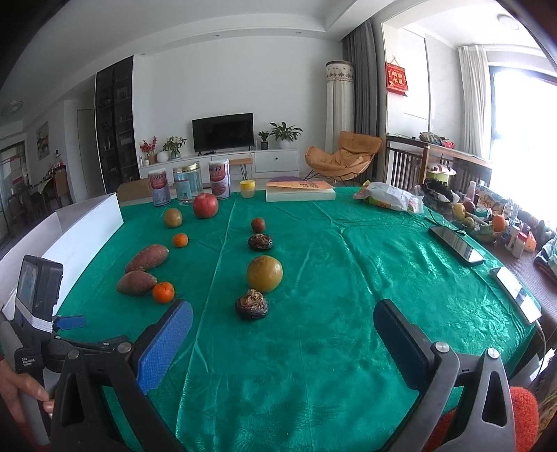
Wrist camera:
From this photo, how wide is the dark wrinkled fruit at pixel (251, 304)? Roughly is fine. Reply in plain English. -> The width across the dark wrinkled fruit at pixel (251, 304) works out to 4 centimetres.
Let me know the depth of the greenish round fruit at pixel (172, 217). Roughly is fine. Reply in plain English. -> In camera coordinates, the greenish round fruit at pixel (172, 217) has a depth of 46 centimetres.
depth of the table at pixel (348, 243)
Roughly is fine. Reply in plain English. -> The table at pixel (348, 243) appears at a camera distance of 40 centimetres.
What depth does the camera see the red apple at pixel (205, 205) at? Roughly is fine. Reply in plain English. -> Seen from the camera, the red apple at pixel (205, 205) lies at a depth of 50 centimetres.
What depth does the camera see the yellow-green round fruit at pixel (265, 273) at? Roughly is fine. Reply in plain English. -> The yellow-green round fruit at pixel (265, 273) sits 27 centimetres from the camera.
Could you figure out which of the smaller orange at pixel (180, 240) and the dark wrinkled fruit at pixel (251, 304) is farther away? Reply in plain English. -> Of the smaller orange at pixel (180, 240) and the dark wrinkled fruit at pixel (251, 304), the more distant from the viewpoint is the smaller orange.
